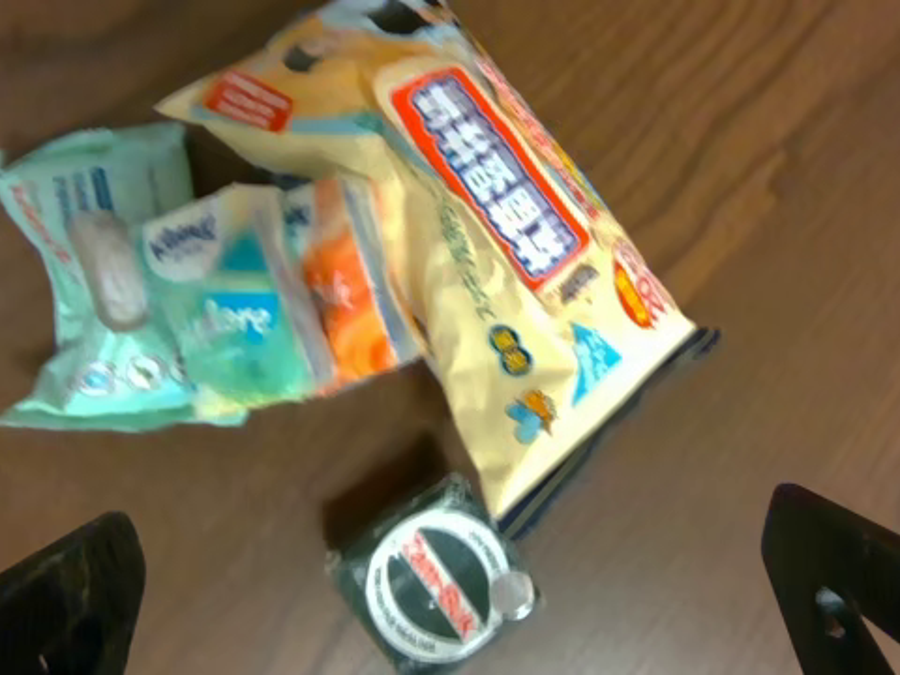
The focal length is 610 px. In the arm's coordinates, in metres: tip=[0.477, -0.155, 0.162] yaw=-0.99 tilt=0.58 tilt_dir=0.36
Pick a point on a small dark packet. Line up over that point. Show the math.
Small dark packet: pixel (432, 580)
Going straight down, the gripper lands at: (383, 468)
Offset right in the image ≈ 0.019 m
Offset up in the image ≈ -0.041 m
Image right, in the arm's axes = (cos(yaw), sin(yaw)) = (cos(-0.99), sin(-0.99)) = (0.549, -0.836)
Image up, in the arm's axes = (-sin(yaw), cos(yaw)) = (0.836, 0.549)
Move = offset right * image right + offset up * image up = 0.019 * (0.549, -0.836) + (-0.041) * (0.836, 0.549) = (-0.024, -0.038) m
New position = tip + move = (0.477, -0.155) + (-0.024, -0.038) = (0.453, -0.193) m
Distance to move = sqrt((-0.024)^2 + (-0.038)^2) = 0.045 m
Already lined up (within 0.02 m)? 0.045 >= 0.02, so no
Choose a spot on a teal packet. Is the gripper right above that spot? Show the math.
Teal packet: pixel (231, 299)
Going straight down, the gripper lands at: (383, 468)
Offset right in the image ≈ -0.055 m
Offset up in the image ≈ 0.060 m
Image right, in the arm's axes = (cos(yaw), sin(yaw)) = (cos(-0.99), sin(-0.99)) = (0.549, -0.836)
Image up, in the arm's axes = (-sin(yaw), cos(yaw)) = (0.836, 0.549)
Move = offset right * image right + offset up * image up = -0.055 * (0.549, -0.836) + 0.060 * (0.836, 0.549) = (0.020, 0.079) m
New position = tip + move = (0.477, -0.155) + (0.020, 0.079) = (0.497, -0.076) m
Distance to move = sqrt(0.020^2 + 0.079^2) = 0.081 m
Lined up (within 0.02 m)? 0.081 >= 0.02, so no
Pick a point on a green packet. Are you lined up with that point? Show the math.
Green packet: pixel (102, 179)
Going straight down, the gripper lands at: (383, 468)
Offset right in the image ≈ -0.109 m
Offset up in the image ≈ 0.109 m
Image right, in the arm's axes = (cos(yaw), sin(yaw)) = (cos(-0.99), sin(-0.99)) = (0.549, -0.836)
Image up, in the arm's axes = (-sin(yaw), cos(yaw)) = (0.836, 0.549)
Move = offset right * image right + offset up * image up = -0.109 * (0.549, -0.836) + 0.109 * (0.836, 0.549) = (0.031, 0.151) m
New position = tip + move = (0.477, -0.155) + (0.031, 0.151) = (0.508, -0.004) m
Distance to move = sqrt(0.031^2 + 0.151^2) = 0.154 m
Lined up (within 0.02 m)? 0.154 >= 0.02, so no
